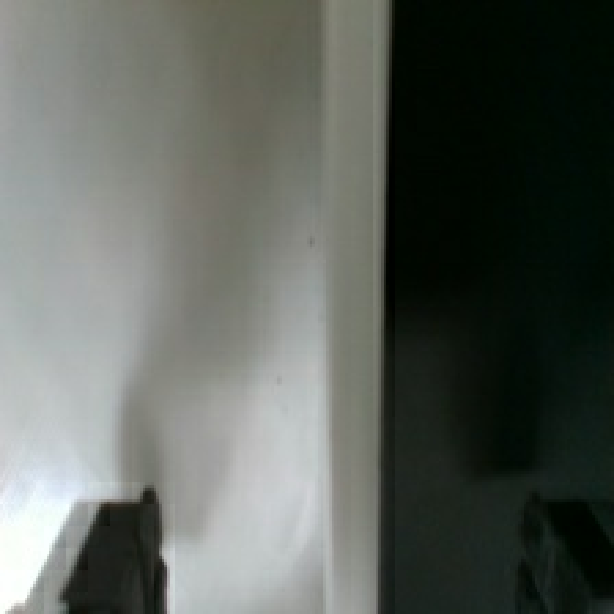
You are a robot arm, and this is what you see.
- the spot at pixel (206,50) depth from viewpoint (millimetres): 79
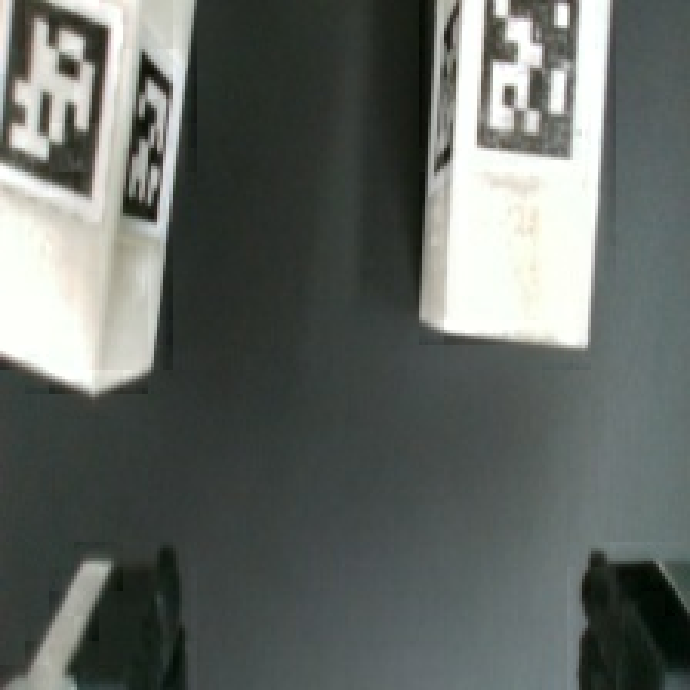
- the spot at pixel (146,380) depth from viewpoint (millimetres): 131
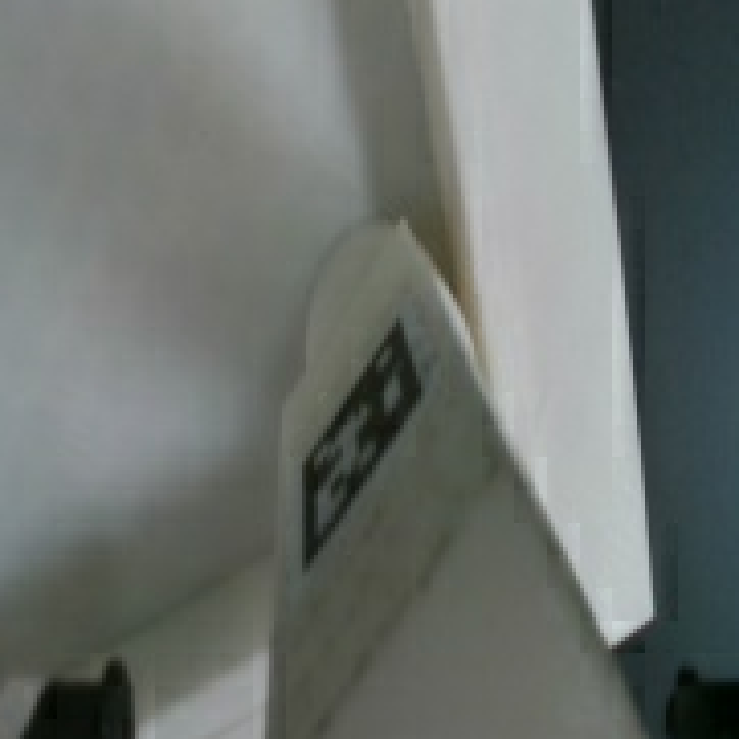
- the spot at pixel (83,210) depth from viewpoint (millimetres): 140
